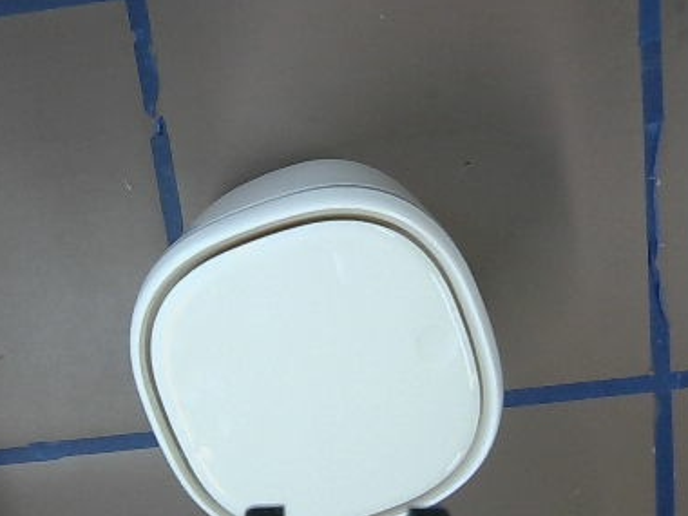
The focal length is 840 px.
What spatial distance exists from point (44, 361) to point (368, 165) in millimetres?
204

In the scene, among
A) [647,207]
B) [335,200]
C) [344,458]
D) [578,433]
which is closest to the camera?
[335,200]

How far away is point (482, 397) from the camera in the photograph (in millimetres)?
312

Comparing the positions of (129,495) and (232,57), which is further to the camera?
(129,495)

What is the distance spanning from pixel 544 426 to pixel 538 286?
79 mm

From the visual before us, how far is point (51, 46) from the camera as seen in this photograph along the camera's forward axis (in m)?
0.402

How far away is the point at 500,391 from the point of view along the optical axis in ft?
1.031

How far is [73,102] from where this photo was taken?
0.410 m

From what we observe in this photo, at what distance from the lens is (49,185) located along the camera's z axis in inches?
16.54

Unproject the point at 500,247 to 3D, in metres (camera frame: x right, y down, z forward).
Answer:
(0.080, -0.006, 0.436)

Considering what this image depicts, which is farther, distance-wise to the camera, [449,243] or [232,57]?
[232,57]

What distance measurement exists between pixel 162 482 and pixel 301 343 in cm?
20.8

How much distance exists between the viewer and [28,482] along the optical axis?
46.3cm

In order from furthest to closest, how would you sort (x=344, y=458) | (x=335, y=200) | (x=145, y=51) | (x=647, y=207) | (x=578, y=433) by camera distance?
(x=578, y=433) > (x=647, y=207) > (x=145, y=51) > (x=344, y=458) > (x=335, y=200)

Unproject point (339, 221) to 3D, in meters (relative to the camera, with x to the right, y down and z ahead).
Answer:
(-0.002, -0.013, 0.289)

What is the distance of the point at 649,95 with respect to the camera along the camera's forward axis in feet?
1.372

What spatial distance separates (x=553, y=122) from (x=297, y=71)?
0.128 metres

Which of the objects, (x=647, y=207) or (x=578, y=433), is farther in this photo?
(x=578, y=433)

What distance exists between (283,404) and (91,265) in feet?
0.569

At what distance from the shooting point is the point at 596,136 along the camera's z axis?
42.3 cm

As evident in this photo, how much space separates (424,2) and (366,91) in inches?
1.96

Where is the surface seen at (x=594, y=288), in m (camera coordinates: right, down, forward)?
(0.129, 0.016, 0.443)

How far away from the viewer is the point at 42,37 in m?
0.401
